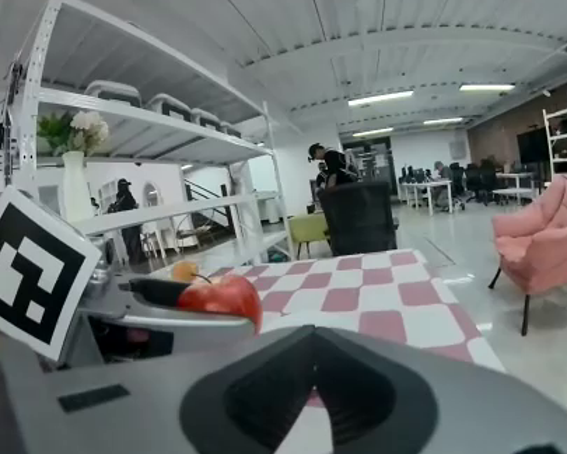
<question>Pixel 254,220 or pixel 353,131, farther from camera?
A: pixel 254,220
B: pixel 353,131</question>
<answer>B: pixel 353,131</answer>
<question>Could you estimate how far pixel 270,171 is from the camera?
A: 743 centimeters
B: 524 centimeters</question>
<answer>B: 524 centimeters</answer>
<question>Taking 20 centimeters as the threshold, is pixel 401,300 beyond it from the camera?
A: No
B: Yes</question>
<answer>B: Yes</answer>
<question>Does pixel 181,329 lie beyond 21 centimeters of the camera?
A: No
B: Yes</question>
<answer>A: No</answer>
<question>i need the depth for pixel 396,138
A: 75 centimeters
B: 459 centimeters
C: 137 centimeters
D: 251 centimeters</question>
<answer>B: 459 centimeters</answer>
<question>Quick one: depth of pixel 479,67?
A: 233 centimeters
B: 356 centimeters</question>
<answer>A: 233 centimeters</answer>
<question>Distance from pixel 254,220 to pixel 181,329?
A: 501 centimeters
B: 53 centimeters
C: 236 centimeters
D: 111 centimeters</question>
<answer>C: 236 centimeters</answer>
